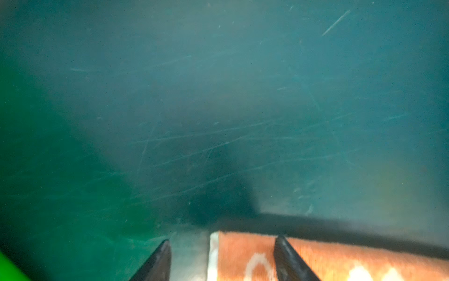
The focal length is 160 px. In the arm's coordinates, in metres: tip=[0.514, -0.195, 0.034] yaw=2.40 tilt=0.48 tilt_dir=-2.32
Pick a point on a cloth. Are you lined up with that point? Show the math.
Cloth: at (245, 255)
Where the gripper would land: (220, 236)
Error right in the picture: about 0.014 m
Error up in the picture: about -0.010 m
Picture right, in the arm's axes = (cos(yaw), sin(yaw)) = (cos(2.40), sin(2.40)) = (-0.737, 0.675)
Picture up, in the arm's axes = (-sin(yaw), cos(yaw)) = (-0.675, -0.737)
Move = error right * picture right + error up * picture up = 0.014 * (-0.737, 0.675) + (-0.010) * (-0.675, -0.737) = (-0.004, 0.017) m
Goal = tip + move = (0.514, -0.195) + (-0.004, 0.017) = (0.510, -0.178) m
Distance to move = sqrt((-0.004)^2 + 0.017^2) = 0.017 m
Lined up (within 0.02 m)? 0.017 < 0.02, so yes
